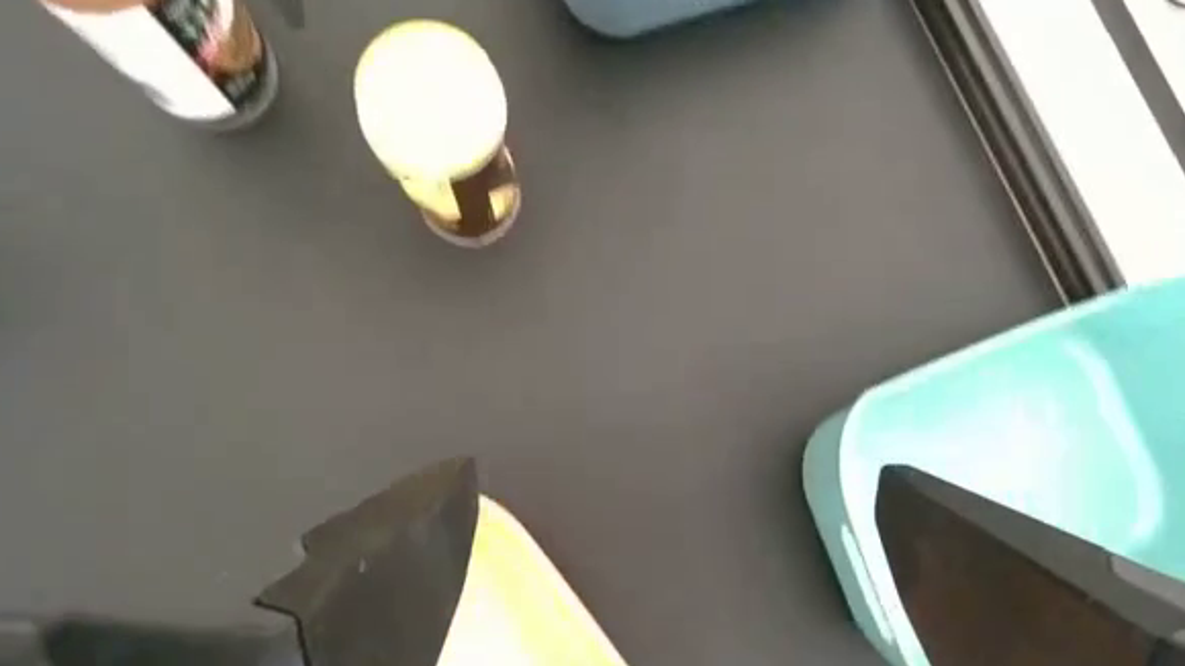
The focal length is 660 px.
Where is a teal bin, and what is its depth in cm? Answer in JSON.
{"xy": [1079, 419], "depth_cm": 34.4}
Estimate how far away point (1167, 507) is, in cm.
33.0
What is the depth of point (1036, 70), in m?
0.358
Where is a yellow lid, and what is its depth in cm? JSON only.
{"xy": [430, 92], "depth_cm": 22.6}
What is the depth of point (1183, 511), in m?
0.322
